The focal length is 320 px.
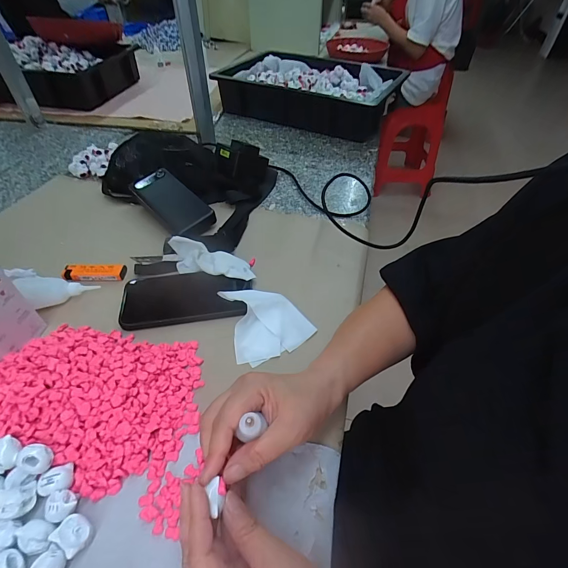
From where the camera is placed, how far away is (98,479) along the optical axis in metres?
0.275

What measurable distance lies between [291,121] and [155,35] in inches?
42.63

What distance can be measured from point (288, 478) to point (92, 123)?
3.089ft

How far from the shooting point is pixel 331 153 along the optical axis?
76.1 cm

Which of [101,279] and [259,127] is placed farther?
[259,127]

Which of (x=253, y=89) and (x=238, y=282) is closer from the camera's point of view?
(x=238, y=282)

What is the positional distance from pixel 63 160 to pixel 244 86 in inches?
18.22

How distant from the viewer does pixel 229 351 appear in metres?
0.729

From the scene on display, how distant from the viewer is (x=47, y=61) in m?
0.901

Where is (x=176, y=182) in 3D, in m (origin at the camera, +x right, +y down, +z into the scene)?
(-0.184, -0.173, 0.555)

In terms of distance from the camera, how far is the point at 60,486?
0.869 feet

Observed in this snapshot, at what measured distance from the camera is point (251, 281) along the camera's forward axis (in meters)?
0.442

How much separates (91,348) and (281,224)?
0.325 metres

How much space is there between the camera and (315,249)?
502 millimetres

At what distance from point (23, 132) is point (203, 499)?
98.6 cm

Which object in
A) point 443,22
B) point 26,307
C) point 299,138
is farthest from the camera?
point 443,22

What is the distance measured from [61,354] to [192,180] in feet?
1.182

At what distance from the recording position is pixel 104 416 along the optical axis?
11.51 inches

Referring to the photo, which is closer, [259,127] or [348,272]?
[348,272]

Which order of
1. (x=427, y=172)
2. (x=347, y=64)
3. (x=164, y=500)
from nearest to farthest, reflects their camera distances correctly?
(x=164, y=500) → (x=347, y=64) → (x=427, y=172)

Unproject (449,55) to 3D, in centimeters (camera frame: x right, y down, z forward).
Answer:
(82.1, -113.0, 160.5)

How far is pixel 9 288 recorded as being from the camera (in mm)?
341

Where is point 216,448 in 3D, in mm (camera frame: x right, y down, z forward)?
(-48, 117, 231)
